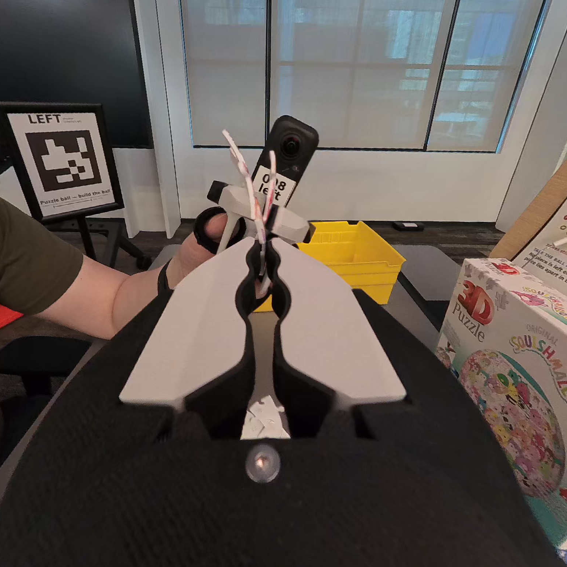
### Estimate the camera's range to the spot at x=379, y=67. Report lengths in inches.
Approximately 98.2 in.

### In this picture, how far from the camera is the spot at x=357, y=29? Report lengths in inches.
91.8 in or so.

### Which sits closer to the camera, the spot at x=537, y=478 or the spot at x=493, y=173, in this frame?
The spot at x=537, y=478 is nearer.

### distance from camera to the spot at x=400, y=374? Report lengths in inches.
The spot at x=400, y=374 sits about 2.9 in away.

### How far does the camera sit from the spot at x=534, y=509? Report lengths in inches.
Its depth is about 10.9 in.

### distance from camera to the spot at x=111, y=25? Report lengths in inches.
41.5 in.

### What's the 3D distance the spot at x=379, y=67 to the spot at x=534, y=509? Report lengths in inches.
Approximately 123.6 in.

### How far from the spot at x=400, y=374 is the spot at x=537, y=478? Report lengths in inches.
Close to 11.8 in.

